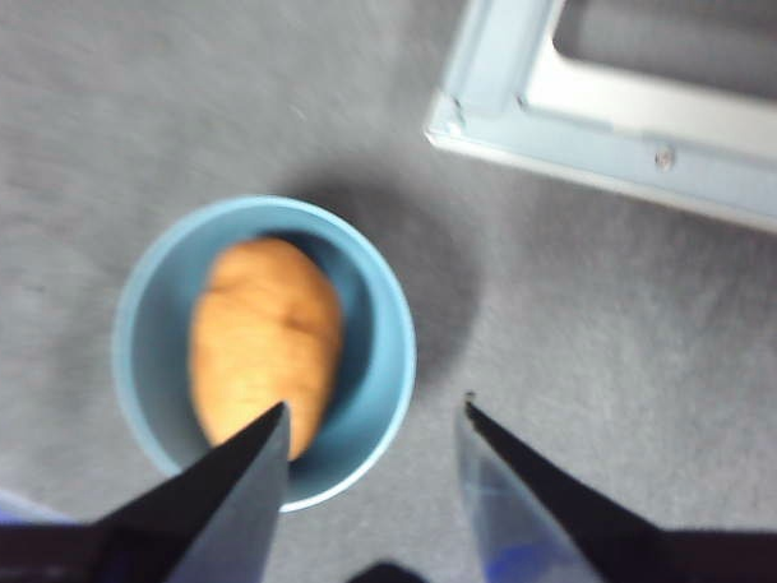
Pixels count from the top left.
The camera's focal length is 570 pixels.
gripper tip distance to the bowl at pixel <366, 383> (centimetres):
12.2
